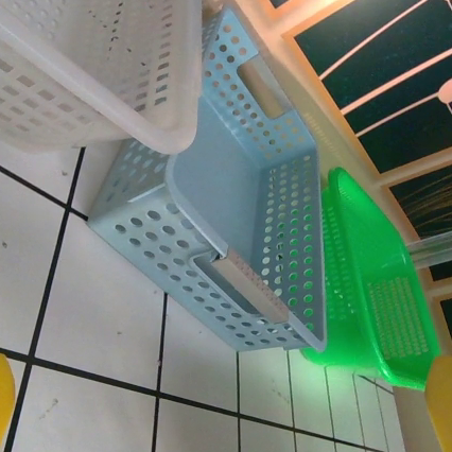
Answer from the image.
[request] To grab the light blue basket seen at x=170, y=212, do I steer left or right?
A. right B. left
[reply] B
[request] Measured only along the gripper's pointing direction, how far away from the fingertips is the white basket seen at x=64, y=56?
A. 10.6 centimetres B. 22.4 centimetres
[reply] A
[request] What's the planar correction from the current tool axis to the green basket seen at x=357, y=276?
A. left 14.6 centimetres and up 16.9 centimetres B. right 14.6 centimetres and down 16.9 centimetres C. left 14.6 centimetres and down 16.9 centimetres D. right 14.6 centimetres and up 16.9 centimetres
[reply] B
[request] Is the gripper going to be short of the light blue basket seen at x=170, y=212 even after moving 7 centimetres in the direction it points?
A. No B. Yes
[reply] B
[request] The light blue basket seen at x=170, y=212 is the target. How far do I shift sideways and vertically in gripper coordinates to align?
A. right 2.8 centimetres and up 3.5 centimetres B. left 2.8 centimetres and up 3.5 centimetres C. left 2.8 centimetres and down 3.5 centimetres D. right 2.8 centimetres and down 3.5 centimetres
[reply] C
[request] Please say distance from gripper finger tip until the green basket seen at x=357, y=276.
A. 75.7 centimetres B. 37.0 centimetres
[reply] B
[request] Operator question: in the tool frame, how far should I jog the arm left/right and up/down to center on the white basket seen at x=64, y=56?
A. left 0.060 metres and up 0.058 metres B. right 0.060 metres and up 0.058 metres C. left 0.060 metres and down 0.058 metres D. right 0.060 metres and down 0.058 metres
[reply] A
